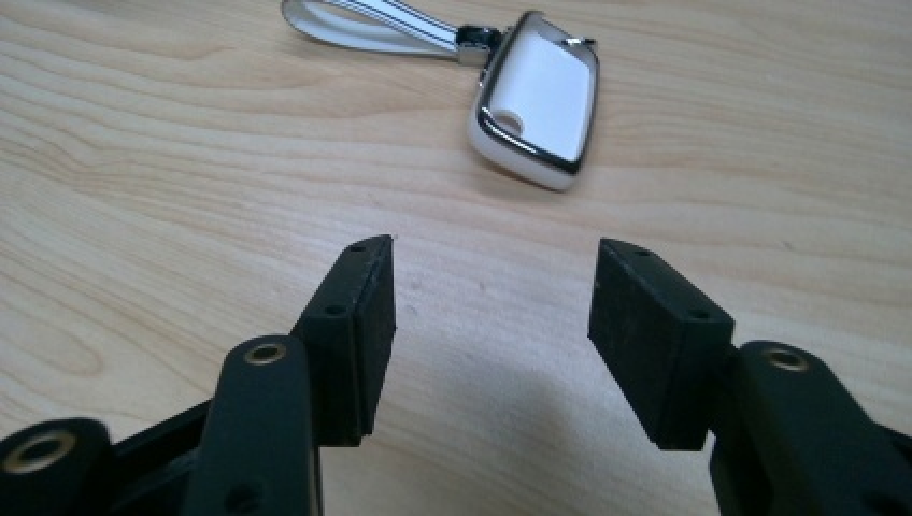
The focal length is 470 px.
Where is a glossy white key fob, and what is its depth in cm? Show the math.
Location: (530, 121)
Endpoints: (479, 82), (591, 114)
Span in the image = sqrt((591 - 479)^2 + (114 - 82)^2) = 116 px
Real span ≈ 4.0 cm
Distance = focal length * real span / span in the image = 470 * 4.0 / 116 = 16.2 cm
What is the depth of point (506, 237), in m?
0.153
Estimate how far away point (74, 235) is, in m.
0.152
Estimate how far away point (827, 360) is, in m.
0.134
